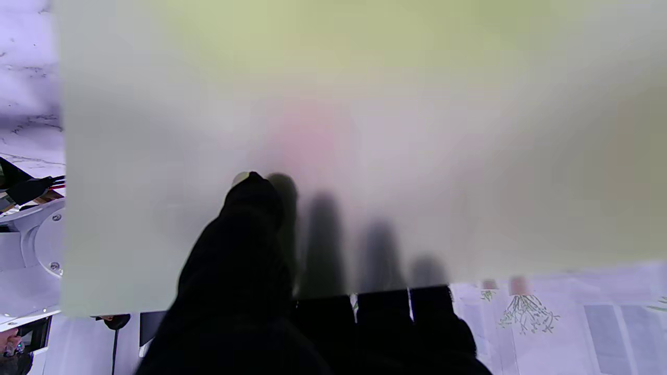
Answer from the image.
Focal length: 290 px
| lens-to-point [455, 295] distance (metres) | 0.63 |
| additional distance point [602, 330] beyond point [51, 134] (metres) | 0.08 |
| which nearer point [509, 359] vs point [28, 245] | point [28, 245] |
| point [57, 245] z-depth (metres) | 0.28 |
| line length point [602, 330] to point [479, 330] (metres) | 0.20 |
